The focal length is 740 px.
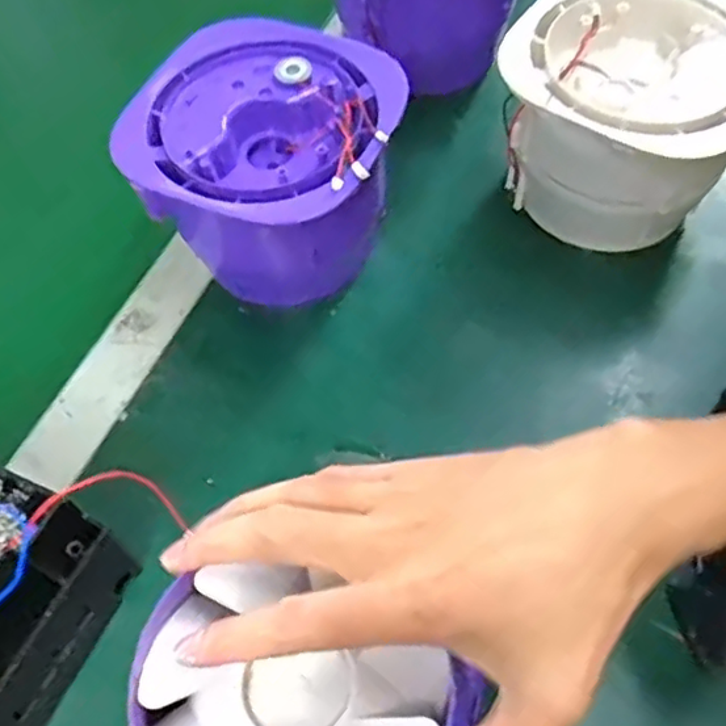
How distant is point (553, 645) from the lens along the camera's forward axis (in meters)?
0.225

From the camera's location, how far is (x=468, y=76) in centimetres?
52.6

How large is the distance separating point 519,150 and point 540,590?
297mm

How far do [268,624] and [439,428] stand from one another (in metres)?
0.194

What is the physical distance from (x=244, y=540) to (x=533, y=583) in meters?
0.098

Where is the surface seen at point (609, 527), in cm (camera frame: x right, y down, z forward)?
(8.0, 5.3, 23.5)

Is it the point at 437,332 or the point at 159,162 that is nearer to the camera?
the point at 159,162

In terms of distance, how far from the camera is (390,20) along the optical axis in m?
0.499

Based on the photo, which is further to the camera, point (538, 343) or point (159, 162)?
point (538, 343)

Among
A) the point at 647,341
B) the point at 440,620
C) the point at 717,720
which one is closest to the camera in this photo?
the point at 440,620

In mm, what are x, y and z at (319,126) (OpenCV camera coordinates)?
(-25, -136, 433)

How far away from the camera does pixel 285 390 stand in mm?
426

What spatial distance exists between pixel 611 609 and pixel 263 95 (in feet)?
1.076

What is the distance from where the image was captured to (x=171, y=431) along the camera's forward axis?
411 millimetres

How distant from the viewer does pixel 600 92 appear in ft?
1.313

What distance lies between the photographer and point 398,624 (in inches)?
8.84

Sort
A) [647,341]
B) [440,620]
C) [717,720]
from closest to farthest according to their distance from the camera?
[440,620], [717,720], [647,341]

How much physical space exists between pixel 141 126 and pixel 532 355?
9.96 inches

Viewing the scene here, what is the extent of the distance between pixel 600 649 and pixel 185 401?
0.892 feet

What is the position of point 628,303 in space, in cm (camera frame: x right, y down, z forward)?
(16.1, -3.5, 44.6)

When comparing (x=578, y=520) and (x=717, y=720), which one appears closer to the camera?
(x=578, y=520)

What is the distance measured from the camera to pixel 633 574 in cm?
23.2

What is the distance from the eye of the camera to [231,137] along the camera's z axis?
0.411 meters
